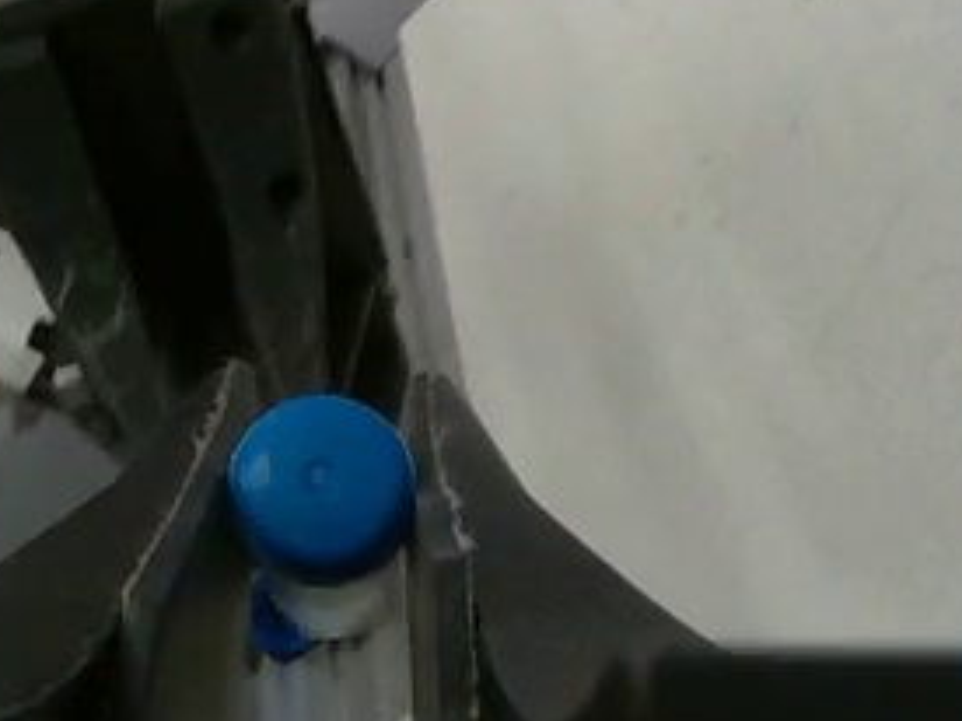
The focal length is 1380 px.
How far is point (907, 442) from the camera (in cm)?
39.8
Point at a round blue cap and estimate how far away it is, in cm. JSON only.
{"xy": [320, 474], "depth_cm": 10.6}
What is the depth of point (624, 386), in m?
0.501
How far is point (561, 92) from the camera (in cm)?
63.8
